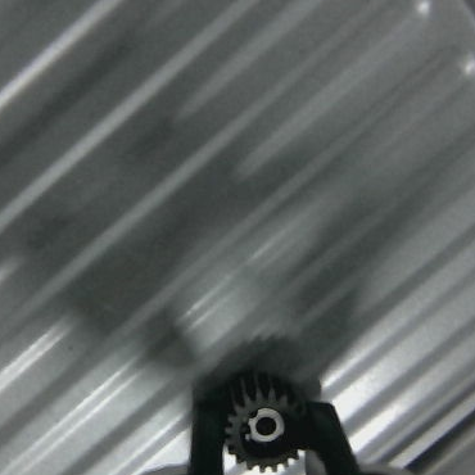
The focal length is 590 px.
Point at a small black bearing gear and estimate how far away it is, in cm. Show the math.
Location: (266, 411)
Opposite edges: (260, 470), (269, 375)
Span in the image = sqrt((269 - 260)**2 + (470 - 375)**2) = 95 px
Physical span ~ 2.2 cm
Depth = focal length * physical span / span in the image = 590 * 2.2 / 95 = 13.7 cm
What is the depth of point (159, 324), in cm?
14.8
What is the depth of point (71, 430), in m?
0.151
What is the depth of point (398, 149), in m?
0.145
